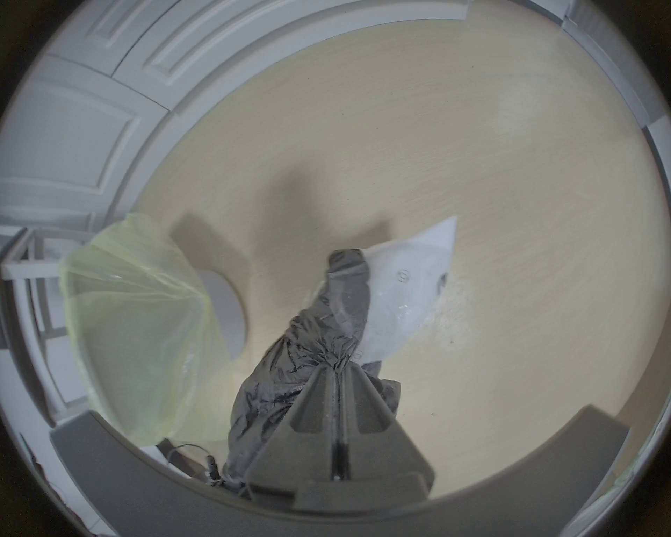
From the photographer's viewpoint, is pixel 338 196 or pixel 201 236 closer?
pixel 338 196

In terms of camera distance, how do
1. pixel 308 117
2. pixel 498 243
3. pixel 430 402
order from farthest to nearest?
pixel 308 117, pixel 430 402, pixel 498 243

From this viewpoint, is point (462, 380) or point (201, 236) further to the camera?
point (201, 236)

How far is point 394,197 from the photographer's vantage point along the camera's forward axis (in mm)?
224

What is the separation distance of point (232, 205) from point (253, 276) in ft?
0.444

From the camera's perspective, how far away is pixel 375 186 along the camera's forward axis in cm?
23.0

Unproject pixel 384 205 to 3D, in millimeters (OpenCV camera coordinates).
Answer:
(65, -84, 228)

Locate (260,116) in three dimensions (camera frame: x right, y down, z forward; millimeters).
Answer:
(-144, -292, 269)

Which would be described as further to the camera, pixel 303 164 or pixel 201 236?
pixel 201 236

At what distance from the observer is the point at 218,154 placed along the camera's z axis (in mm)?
294

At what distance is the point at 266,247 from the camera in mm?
273

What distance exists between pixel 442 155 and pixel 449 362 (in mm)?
291

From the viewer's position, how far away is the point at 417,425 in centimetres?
22.5

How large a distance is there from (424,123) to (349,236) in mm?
207

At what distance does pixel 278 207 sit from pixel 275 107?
211 millimetres

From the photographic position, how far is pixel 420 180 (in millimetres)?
215

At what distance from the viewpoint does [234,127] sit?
0.284 meters

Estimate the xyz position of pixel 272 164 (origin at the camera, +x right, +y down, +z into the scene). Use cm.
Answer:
(-10.4, -17.2, 26.5)

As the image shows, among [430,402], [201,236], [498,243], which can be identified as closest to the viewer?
[498,243]

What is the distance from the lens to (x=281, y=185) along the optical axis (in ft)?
0.860

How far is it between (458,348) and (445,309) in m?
0.063

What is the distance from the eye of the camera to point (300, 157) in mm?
253

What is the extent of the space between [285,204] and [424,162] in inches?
8.28
